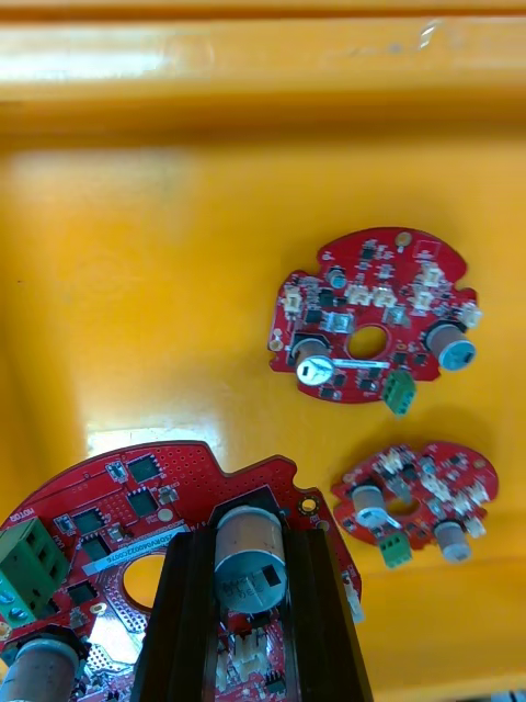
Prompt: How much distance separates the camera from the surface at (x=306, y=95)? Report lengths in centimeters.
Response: 15.7 centimeters.

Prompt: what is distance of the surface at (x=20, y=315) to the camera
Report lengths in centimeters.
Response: 18.3 centimeters.

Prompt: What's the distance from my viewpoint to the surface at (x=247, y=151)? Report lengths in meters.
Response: 0.165 meters.

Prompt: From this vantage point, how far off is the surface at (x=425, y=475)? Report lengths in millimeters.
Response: 226 millimeters.

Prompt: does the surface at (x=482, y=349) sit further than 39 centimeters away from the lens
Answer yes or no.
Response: No.

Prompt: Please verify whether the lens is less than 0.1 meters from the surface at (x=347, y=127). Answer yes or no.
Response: No.

